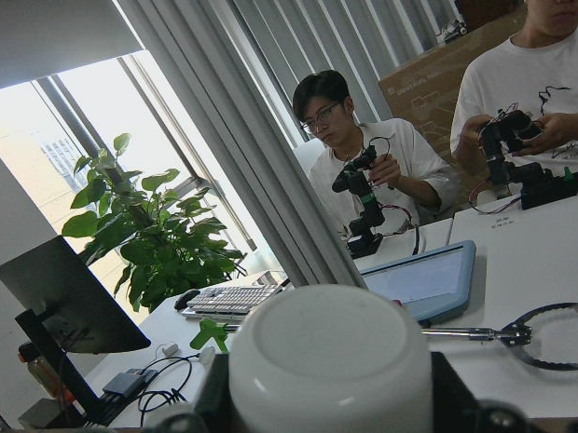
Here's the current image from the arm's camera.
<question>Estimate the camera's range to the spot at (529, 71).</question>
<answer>It's 1.235 m away.</answer>
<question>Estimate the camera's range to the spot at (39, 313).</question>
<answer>It's 1.138 m away.</answer>
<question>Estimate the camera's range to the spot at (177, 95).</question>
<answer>It's 0.386 m away.</answer>
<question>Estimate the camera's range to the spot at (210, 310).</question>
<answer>It's 1.307 m away.</answer>
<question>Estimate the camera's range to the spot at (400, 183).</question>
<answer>It's 1.335 m away.</answer>
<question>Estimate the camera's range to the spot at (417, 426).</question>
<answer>It's 0.113 m away.</answer>
